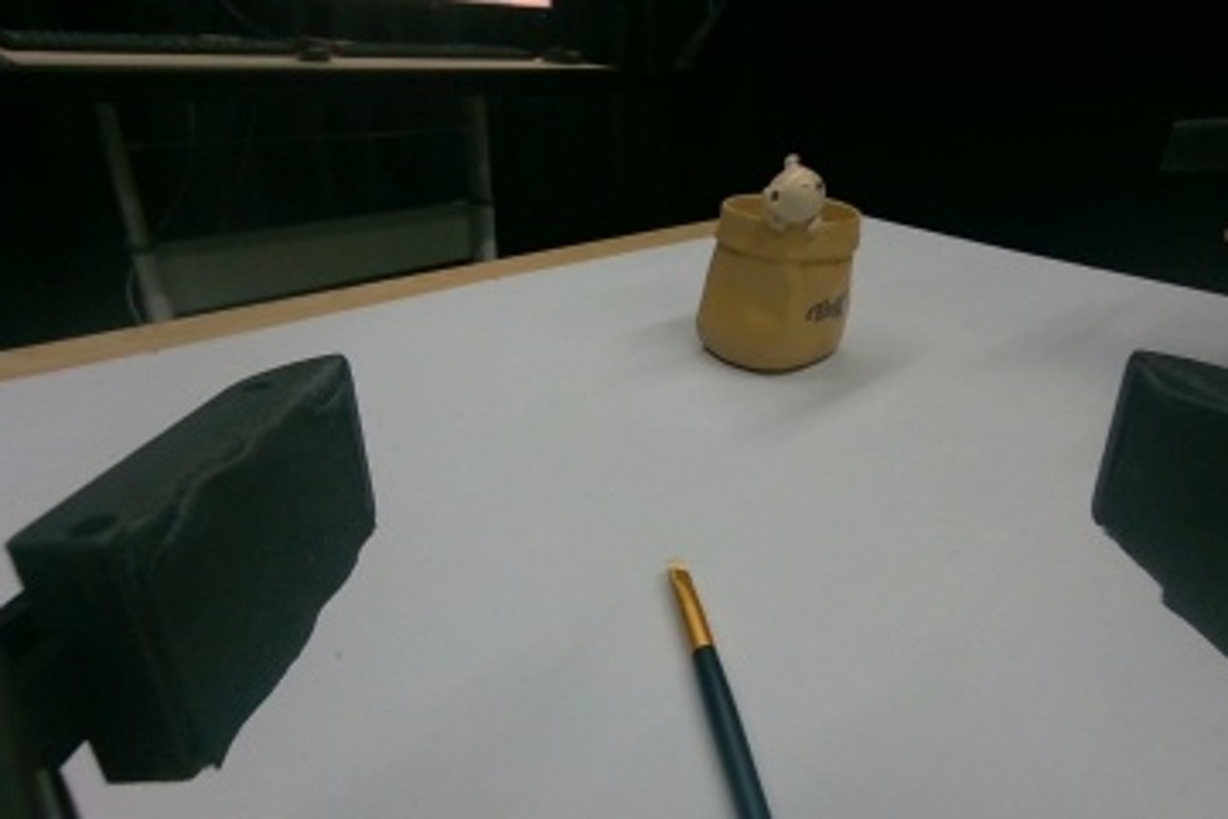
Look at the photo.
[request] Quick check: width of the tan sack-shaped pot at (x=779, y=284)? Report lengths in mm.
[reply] It's about 73 millimeters across.
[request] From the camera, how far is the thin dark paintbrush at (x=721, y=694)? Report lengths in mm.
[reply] It's about 190 millimeters away.
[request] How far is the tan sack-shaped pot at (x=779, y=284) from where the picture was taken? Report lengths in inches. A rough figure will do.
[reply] Estimated at 14 inches.
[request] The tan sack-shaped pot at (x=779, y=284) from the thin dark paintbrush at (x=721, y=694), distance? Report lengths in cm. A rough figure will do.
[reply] I'd say 22 centimeters.
